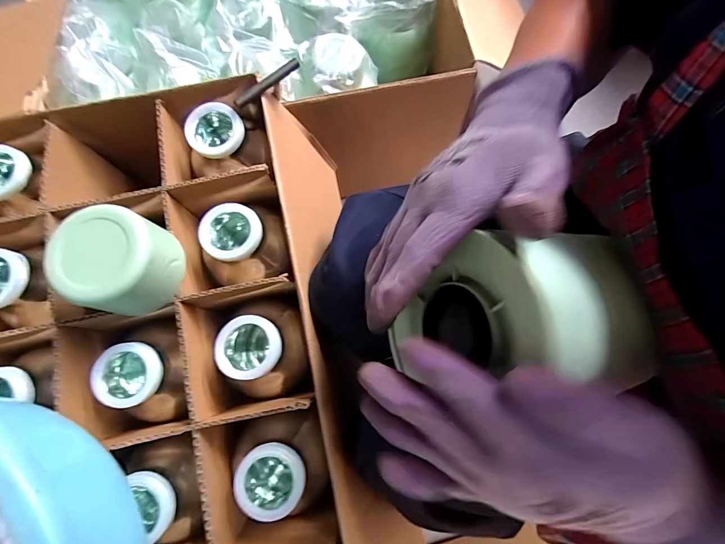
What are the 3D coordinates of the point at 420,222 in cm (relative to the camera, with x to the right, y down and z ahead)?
(3.4, -2.8, 20.7)

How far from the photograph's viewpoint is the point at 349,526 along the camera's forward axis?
308 millimetres

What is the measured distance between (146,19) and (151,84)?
126 millimetres

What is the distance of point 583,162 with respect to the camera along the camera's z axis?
264mm

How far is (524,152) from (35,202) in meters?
0.49

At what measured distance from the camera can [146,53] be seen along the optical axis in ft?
1.83

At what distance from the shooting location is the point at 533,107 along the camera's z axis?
214 millimetres

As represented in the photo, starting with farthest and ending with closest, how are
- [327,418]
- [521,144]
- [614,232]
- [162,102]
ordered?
[162,102] > [327,418] > [614,232] > [521,144]

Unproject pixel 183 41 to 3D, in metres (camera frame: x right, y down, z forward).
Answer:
(-0.284, -0.366, 0.568)

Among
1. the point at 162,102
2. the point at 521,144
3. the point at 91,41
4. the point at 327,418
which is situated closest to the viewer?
the point at 521,144

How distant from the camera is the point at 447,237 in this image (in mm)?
194

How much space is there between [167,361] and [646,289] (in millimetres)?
398

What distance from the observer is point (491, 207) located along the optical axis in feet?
0.62

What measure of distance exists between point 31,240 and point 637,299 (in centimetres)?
56.1

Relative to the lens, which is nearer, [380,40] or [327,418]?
[327,418]

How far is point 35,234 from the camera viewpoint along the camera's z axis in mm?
390

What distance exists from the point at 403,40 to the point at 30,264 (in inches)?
26.24

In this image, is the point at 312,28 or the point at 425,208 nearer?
the point at 425,208

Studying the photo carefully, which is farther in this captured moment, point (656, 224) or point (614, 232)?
point (614, 232)

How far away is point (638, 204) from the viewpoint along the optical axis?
20.6 centimetres

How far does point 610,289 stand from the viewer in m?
0.21

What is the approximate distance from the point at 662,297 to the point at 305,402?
26.3 cm

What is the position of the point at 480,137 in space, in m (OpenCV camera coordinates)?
(0.069, -0.078, 0.209)
